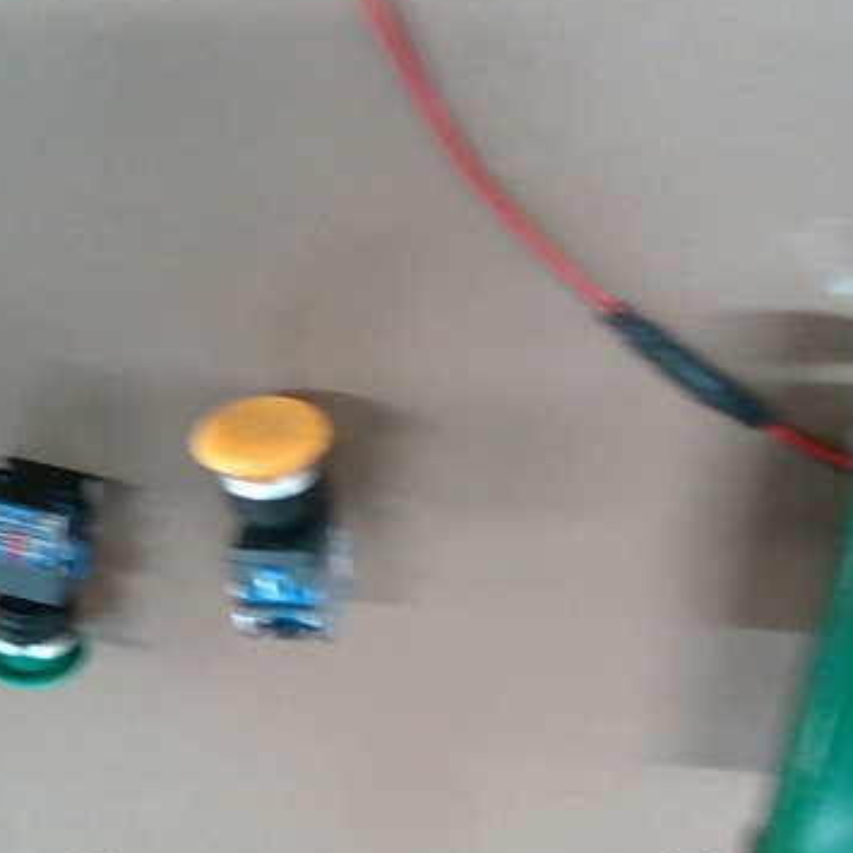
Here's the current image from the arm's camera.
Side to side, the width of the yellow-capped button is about 4.3 cm.
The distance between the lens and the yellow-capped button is 28.0 cm.
